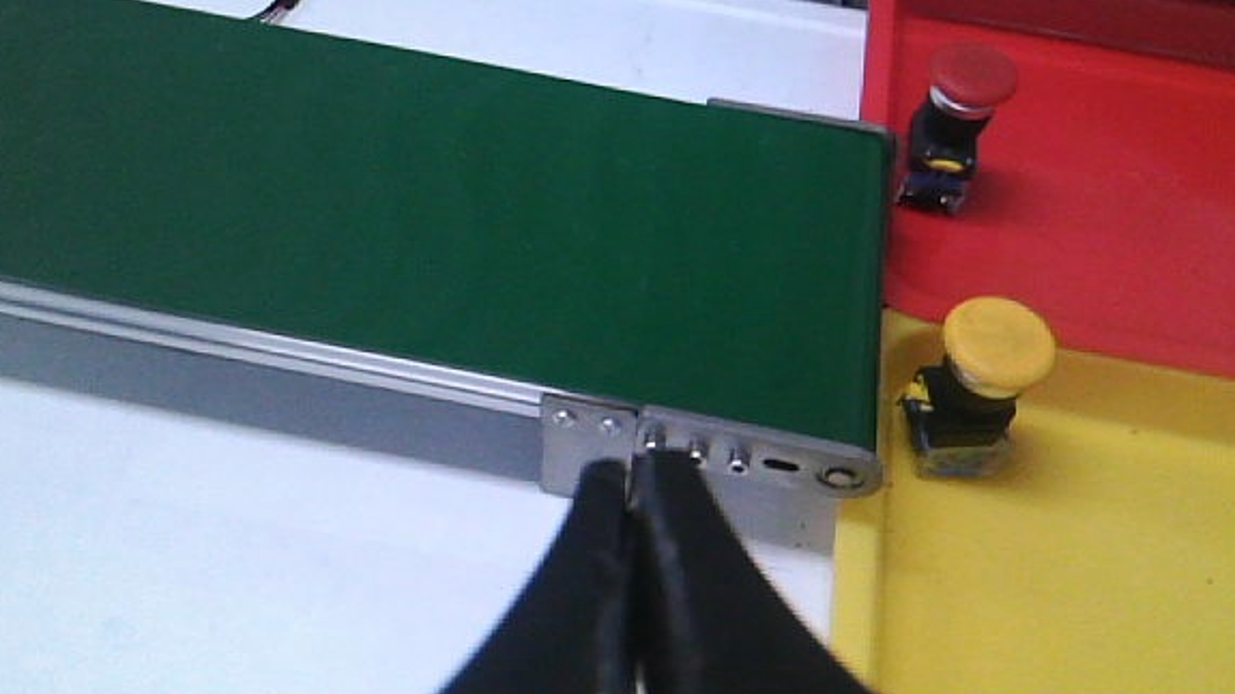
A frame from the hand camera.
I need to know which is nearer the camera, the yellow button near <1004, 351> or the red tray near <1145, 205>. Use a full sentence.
Measured from the camera, the closer of the yellow button near <1004, 351> and the red tray near <1145, 205> is the yellow button.
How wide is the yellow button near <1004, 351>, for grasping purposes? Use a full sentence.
The width across the yellow button near <1004, 351> works out to 3.6 centimetres.
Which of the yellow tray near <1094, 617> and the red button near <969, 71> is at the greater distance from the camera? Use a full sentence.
For the yellow tray near <1094, 617> versus the red button near <969, 71>, the deeper object is the red button.
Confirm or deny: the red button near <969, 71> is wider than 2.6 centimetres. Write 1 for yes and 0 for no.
1
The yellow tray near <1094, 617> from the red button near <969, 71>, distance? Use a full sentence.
The vector from the yellow tray near <1094, 617> to the red button near <969, 71> has a length of 21.8 centimetres.
